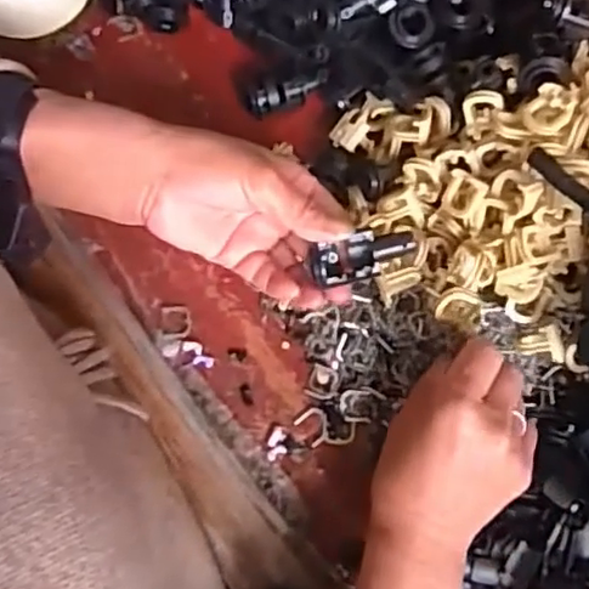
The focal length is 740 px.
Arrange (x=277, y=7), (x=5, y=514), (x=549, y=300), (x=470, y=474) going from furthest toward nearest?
1. (x=277, y=7)
2. (x=549, y=300)
3. (x=470, y=474)
4. (x=5, y=514)

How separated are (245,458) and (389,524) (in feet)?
0.335

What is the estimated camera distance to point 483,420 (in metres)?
0.344

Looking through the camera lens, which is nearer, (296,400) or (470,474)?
(470,474)

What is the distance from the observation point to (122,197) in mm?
372

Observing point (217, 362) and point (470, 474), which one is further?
point (217, 362)

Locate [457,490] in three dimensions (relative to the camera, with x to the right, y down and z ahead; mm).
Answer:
(77, 92, 348)

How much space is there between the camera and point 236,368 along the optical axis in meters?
0.436

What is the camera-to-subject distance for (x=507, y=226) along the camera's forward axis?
1.254 ft

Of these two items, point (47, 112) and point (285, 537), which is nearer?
point (47, 112)

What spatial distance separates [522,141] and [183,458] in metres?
0.248

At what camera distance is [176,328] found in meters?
0.440

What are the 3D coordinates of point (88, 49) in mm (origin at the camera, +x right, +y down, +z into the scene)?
(-131, -158, 481)

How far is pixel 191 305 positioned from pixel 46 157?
0.120 m

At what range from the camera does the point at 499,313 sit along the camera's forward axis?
1.323 feet

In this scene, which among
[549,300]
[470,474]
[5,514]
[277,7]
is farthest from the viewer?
[277,7]

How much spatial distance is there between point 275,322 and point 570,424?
176mm

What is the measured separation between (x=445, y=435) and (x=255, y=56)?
26.4 cm

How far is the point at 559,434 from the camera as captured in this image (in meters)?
0.398

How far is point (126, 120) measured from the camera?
14.19 inches

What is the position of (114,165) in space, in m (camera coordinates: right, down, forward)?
(-0.086, -0.063, 0.365)

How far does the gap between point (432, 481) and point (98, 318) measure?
20.6 cm

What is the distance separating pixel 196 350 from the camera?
0.436 metres
